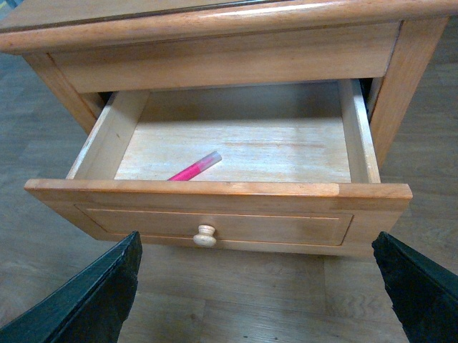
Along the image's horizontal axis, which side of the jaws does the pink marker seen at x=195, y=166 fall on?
left
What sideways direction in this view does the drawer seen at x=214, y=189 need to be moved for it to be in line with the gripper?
right
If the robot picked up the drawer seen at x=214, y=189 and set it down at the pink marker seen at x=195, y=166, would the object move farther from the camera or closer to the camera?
farther
